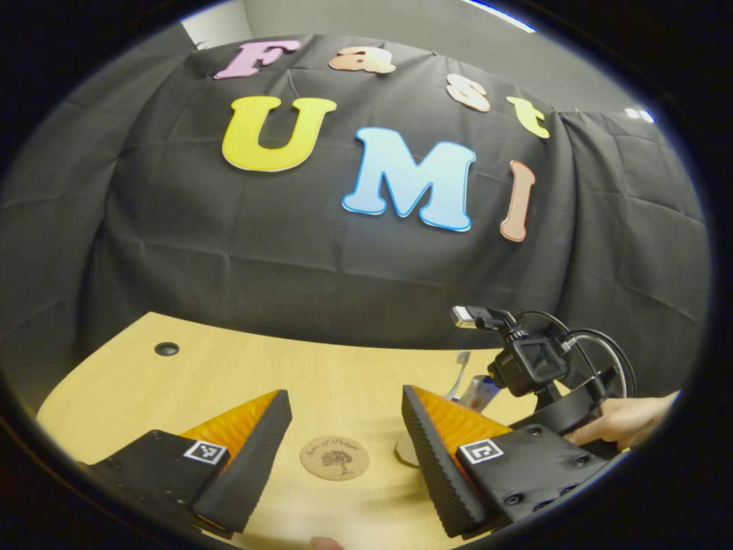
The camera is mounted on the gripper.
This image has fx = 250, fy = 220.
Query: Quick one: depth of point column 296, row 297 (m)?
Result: 0.718
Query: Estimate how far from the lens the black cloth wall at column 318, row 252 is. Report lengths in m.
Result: 0.715
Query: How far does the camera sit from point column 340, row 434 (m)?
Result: 0.317
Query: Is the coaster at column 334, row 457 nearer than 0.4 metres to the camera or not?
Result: yes
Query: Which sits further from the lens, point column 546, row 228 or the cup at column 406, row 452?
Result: point column 546, row 228
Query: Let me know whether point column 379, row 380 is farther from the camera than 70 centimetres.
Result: no
